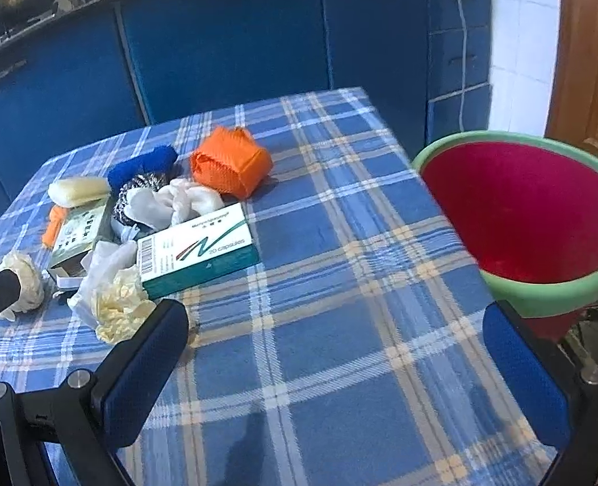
**Question:** Could you tell me how far apart the red bucket at pixel (530, 212) and the spot at pixel (182, 315) really are? Reply in plain English.
**Answer:** It comes to 17.7 inches.

**Question:** From where this photo was taken, how far away is the red bucket at pixel (530, 212)? Reply in plain English.
**Answer:** The depth is 15.4 inches.

**Question:** Depth order question: does the spot at pixel (341, 204) come after the spot at pixel (120, 274) going away from the camera? Answer yes or no.
**Answer:** Yes

